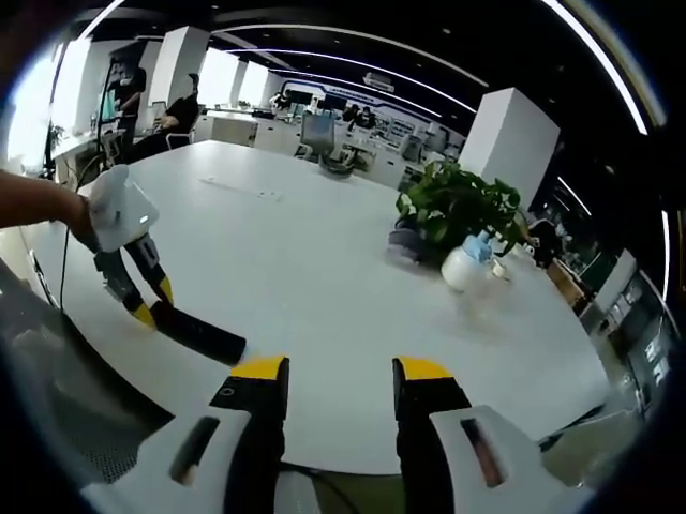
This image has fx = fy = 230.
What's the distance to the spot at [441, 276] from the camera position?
The camera is separated from the spot at [441, 276] by 54.8 cm.
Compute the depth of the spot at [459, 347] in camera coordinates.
The camera is separated from the spot at [459, 347] by 36.0 cm.
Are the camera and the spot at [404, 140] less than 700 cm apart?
Yes
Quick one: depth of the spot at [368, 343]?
The depth at the spot at [368, 343] is 32.4 cm.
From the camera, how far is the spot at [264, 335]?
The depth at the spot at [264, 335] is 28.2 cm.
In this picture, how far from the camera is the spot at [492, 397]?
The camera's distance to the spot at [492, 397] comes out to 27.2 cm.
